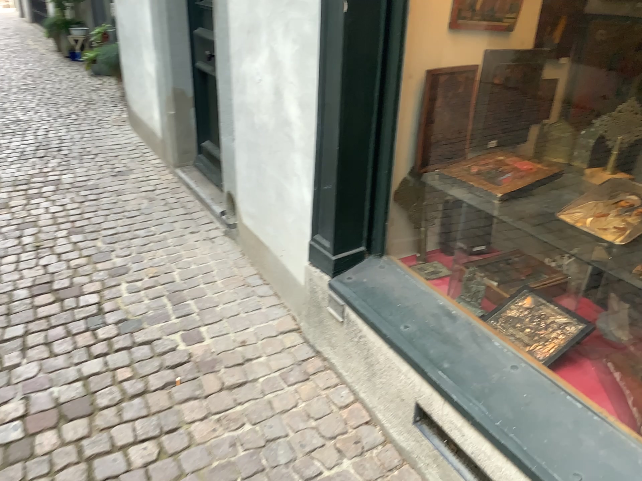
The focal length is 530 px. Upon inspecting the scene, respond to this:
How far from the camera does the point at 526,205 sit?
1653 mm

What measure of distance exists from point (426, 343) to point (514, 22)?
1226 mm

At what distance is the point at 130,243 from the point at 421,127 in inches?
77.1

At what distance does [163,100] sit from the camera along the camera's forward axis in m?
4.19

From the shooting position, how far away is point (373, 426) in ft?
6.22

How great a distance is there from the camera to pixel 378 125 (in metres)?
1.90

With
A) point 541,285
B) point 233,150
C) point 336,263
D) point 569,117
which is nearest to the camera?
point 541,285

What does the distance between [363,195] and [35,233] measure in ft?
7.49

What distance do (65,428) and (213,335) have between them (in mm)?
681

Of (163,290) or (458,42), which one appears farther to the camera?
(163,290)

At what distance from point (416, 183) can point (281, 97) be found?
709mm

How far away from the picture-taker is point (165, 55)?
13.0 feet

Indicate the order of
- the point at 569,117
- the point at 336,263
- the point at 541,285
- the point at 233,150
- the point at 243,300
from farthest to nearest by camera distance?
1. the point at 233,150
2. the point at 243,300
3. the point at 569,117
4. the point at 336,263
5. the point at 541,285

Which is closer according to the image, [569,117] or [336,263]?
[336,263]

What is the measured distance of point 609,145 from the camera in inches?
49.6

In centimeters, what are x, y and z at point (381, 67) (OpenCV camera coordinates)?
(22, -58, 180)

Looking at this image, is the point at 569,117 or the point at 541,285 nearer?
the point at 541,285

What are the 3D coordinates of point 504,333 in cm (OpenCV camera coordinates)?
(59, 29, 169)

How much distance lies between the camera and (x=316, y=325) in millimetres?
2271

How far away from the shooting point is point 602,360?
62.8 inches

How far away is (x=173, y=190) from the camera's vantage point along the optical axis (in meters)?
3.90

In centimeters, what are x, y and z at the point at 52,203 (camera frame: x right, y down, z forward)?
(-181, -26, 368)

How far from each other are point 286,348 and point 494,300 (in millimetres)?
883
